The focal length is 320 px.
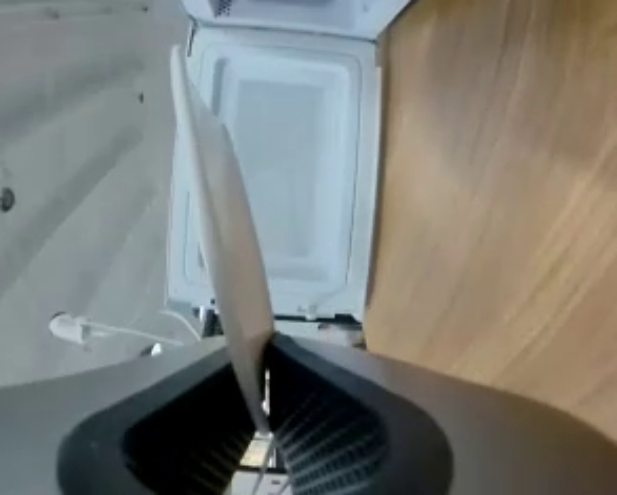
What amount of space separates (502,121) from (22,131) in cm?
392.4

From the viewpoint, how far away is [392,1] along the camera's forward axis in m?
0.252

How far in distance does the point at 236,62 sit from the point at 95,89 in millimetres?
4705

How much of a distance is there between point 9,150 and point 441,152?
3.755 meters

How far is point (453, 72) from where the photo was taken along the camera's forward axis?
222mm

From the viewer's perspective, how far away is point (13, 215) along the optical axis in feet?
8.097

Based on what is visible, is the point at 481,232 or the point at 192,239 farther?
the point at 192,239

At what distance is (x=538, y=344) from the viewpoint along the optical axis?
151mm

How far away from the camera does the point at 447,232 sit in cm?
24.2

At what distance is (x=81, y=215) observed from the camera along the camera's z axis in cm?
366.9

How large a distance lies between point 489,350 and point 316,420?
0.483 feet

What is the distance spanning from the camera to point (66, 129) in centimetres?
310.3

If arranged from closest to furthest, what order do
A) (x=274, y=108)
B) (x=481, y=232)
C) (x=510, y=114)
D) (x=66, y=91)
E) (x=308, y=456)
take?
1. (x=308, y=456)
2. (x=510, y=114)
3. (x=481, y=232)
4. (x=274, y=108)
5. (x=66, y=91)

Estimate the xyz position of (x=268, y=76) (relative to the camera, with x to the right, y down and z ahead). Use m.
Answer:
(-0.045, -0.201, 0.340)

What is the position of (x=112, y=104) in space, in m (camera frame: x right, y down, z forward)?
(-3.026, -2.145, 4.033)

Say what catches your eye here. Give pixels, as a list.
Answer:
- plate [220,224]

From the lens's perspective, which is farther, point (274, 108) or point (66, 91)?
point (66, 91)

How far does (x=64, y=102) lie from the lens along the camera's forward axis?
293.4cm
